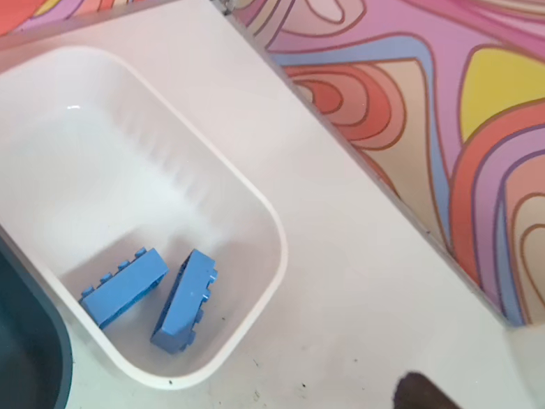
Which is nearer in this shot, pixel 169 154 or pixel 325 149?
pixel 169 154

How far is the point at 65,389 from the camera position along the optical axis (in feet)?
0.81

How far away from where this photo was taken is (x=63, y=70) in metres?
0.36

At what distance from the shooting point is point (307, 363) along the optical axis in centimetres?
40.4

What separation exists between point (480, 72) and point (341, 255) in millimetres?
215

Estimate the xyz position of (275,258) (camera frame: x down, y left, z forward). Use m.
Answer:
(0.036, 0.001, 0.360)

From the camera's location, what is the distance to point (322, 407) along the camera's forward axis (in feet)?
1.29

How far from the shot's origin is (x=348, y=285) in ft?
1.51

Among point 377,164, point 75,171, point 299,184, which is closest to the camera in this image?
point 75,171

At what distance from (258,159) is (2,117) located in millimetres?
248

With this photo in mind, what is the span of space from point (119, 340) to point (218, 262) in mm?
104

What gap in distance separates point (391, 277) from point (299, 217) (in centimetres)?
10.0

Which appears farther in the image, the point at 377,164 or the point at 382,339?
the point at 377,164

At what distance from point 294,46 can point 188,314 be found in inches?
15.80

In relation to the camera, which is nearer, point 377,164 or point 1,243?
point 1,243

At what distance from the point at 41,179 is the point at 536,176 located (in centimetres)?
45.9

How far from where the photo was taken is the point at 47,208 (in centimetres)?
34.8

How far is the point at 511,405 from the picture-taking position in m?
0.48

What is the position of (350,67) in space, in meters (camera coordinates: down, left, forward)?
(-0.156, -0.089, 0.581)

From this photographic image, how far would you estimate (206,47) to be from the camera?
1.733 ft

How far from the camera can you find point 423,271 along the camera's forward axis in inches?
20.18

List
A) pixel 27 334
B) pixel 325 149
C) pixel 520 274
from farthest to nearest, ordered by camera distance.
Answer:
pixel 520 274 > pixel 325 149 > pixel 27 334

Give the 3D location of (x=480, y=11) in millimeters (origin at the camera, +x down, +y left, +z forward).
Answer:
(-171, -188, 471)
